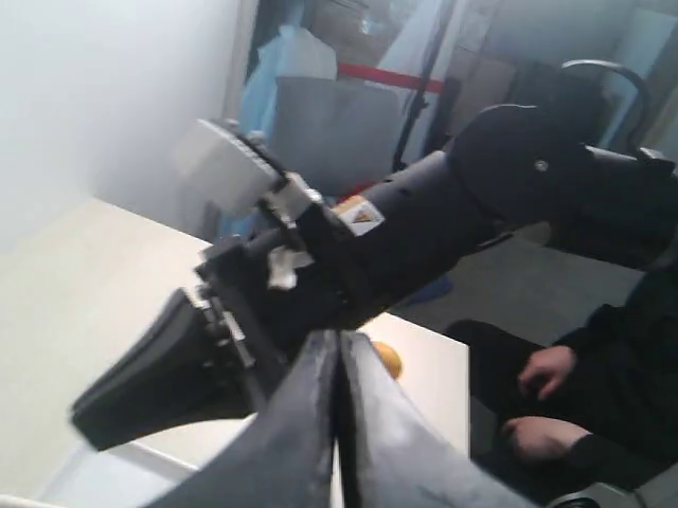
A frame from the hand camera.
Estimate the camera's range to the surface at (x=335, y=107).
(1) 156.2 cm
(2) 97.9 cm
1
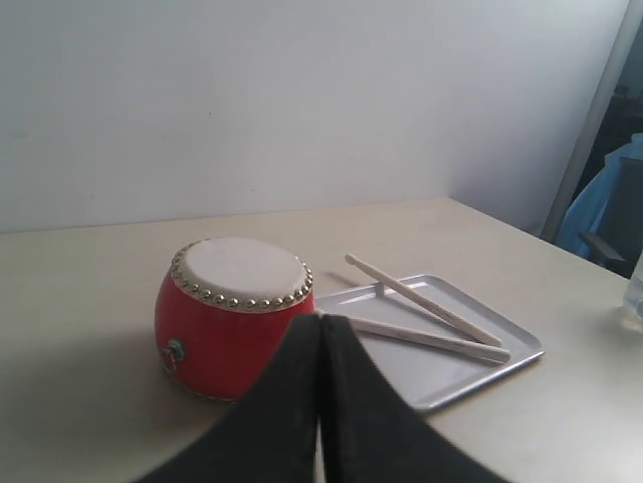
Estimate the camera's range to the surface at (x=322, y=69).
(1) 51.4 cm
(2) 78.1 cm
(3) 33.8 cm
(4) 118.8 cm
2
